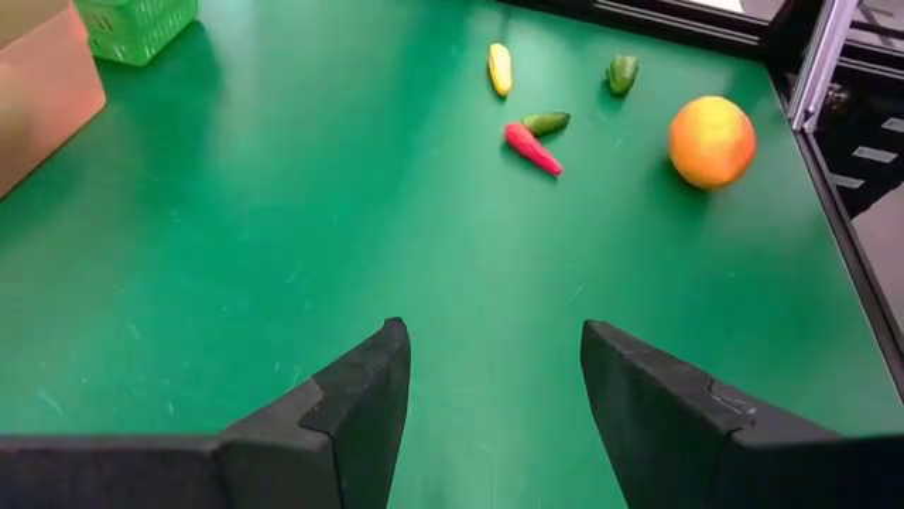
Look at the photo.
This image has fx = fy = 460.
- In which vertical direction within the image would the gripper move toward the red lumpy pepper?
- up
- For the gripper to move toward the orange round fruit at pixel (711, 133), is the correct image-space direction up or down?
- up
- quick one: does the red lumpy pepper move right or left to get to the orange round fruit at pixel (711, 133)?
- right
